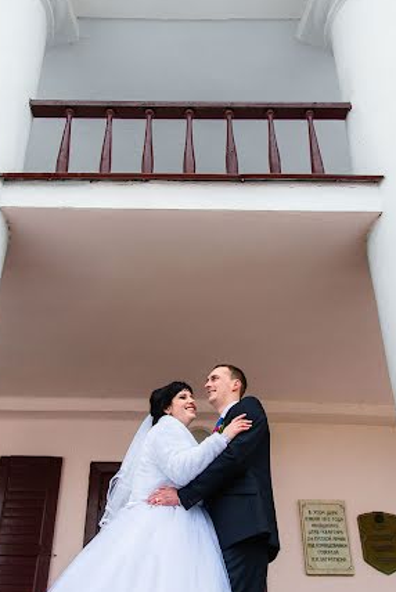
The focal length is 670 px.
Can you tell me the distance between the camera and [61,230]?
430 cm

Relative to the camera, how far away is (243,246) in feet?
14.5

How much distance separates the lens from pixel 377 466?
5930mm

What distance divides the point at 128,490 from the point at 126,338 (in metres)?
2.21

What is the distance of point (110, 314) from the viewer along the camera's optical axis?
5060 mm

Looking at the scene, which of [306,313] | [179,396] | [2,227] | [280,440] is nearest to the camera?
[179,396]

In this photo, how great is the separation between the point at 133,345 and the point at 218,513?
2664 millimetres

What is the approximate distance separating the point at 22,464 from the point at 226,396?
10.0 ft

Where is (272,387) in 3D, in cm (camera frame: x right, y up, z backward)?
(67, -83, -600)

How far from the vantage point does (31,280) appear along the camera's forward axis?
4.70 meters

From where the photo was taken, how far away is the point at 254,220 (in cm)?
424

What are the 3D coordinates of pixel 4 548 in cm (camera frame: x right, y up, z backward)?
(-160, -209, -538)

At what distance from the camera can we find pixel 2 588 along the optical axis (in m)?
5.21

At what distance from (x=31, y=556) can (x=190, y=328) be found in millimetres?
2303

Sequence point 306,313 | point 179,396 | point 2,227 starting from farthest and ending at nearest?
point 306,313, point 2,227, point 179,396

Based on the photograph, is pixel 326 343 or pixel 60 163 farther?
pixel 326 343

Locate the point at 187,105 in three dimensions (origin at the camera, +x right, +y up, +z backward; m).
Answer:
(-0.08, 1.38, -4.94)

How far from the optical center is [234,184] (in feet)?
14.1

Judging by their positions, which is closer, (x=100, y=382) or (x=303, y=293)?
(x=303, y=293)

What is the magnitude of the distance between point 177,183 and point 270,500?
2163mm

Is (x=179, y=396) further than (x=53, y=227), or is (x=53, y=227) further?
(x=53, y=227)

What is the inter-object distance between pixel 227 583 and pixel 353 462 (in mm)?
3536

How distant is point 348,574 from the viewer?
5.40 meters
